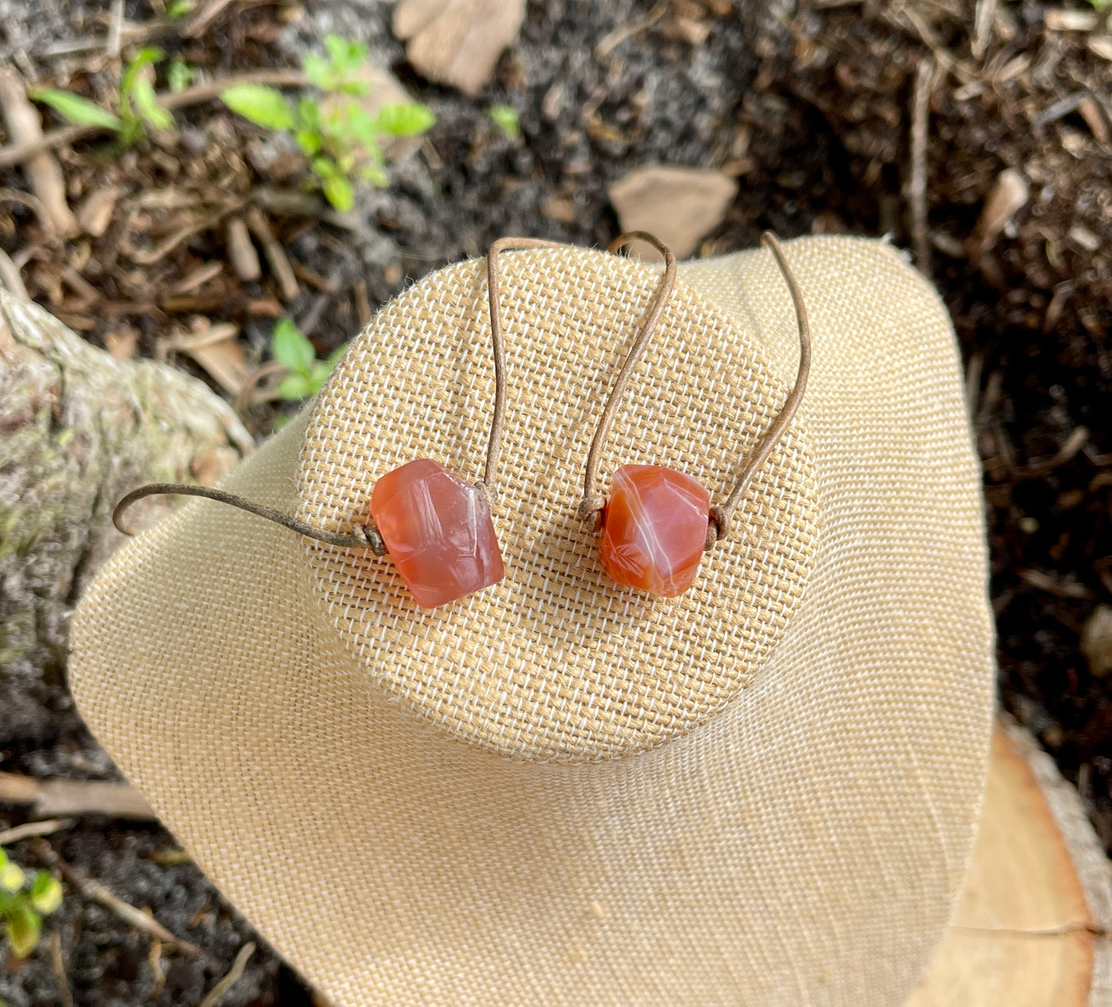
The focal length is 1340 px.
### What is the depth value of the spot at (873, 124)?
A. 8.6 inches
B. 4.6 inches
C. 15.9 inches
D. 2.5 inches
C

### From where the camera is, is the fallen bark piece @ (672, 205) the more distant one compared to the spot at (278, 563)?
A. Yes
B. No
A

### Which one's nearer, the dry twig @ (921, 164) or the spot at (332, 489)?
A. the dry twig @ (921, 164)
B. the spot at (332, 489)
B

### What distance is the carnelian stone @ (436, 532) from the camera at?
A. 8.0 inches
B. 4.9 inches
A

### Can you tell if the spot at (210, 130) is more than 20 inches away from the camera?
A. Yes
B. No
B

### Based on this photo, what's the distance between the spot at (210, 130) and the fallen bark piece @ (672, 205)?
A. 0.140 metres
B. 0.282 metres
A

